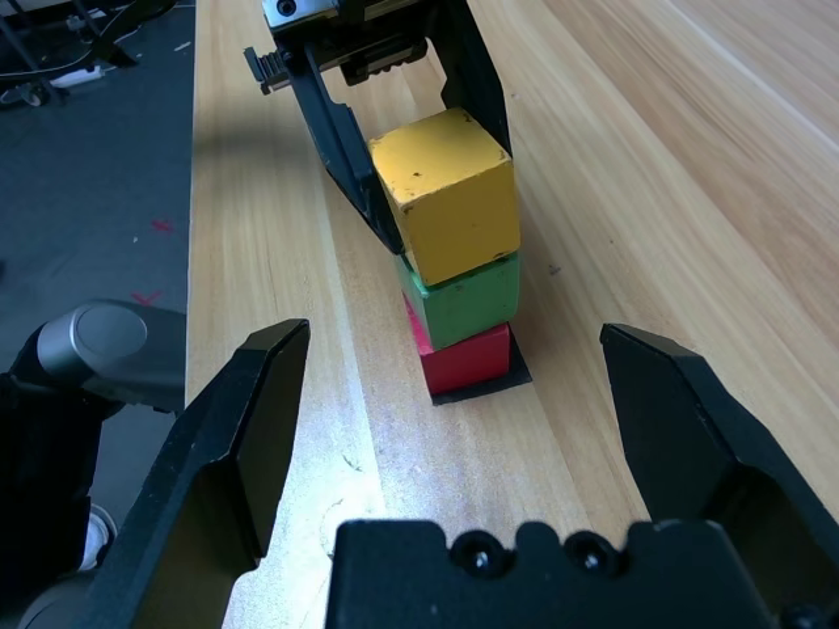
Ranked by vertical place in the image, with rank 1 nearest the top edge, which of the yellow block at (443, 171) or the red block at (479, 359) has the higher-numbered rank? -> the red block
Taking image rows numbered from the top, is the row of the green block at (455, 308) minus the row of the yellow block at (443, 171) positive or negative? -> positive
